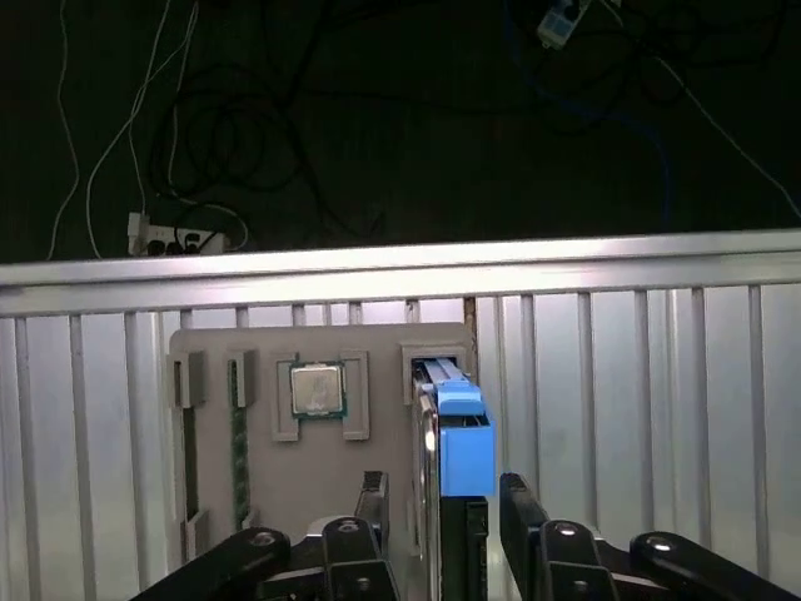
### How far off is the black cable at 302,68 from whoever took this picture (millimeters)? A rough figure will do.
~1170 millimetres

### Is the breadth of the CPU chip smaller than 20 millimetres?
no

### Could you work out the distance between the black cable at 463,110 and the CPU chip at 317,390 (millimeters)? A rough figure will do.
~1015 millimetres

